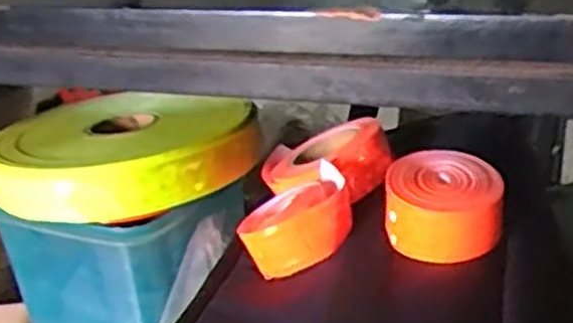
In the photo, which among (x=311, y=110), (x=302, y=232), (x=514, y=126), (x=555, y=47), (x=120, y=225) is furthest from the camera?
(x=311, y=110)

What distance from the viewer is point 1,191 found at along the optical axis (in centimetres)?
43.5

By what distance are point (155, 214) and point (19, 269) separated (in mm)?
110

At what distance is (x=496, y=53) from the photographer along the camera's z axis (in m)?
0.308

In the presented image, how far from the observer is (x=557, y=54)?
299 mm

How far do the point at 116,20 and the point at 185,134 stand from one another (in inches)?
4.09

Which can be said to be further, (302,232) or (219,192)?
(219,192)

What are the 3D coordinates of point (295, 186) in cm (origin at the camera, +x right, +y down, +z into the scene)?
(0.4, 1.3, 41.1)

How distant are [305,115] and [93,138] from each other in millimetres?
179

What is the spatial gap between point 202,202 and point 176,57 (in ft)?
0.332

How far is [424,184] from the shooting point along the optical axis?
0.363 meters

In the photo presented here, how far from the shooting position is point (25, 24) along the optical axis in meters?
0.379

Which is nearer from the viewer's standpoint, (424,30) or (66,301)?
(424,30)

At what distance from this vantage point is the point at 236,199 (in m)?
0.454

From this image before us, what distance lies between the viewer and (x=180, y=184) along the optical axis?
0.416 metres

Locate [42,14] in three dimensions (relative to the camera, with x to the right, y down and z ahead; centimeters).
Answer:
(-11.4, -6.9, 37.9)

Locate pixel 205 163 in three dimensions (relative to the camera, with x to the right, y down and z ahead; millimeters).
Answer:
(-42, 1, 422)

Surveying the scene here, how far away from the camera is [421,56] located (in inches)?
12.71

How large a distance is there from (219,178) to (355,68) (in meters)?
0.128

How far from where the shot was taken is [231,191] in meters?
0.448

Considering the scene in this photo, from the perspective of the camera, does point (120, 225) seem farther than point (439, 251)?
Yes

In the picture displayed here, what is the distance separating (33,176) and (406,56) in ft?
0.670

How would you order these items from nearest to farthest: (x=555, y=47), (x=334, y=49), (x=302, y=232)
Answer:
(x=555, y=47), (x=334, y=49), (x=302, y=232)
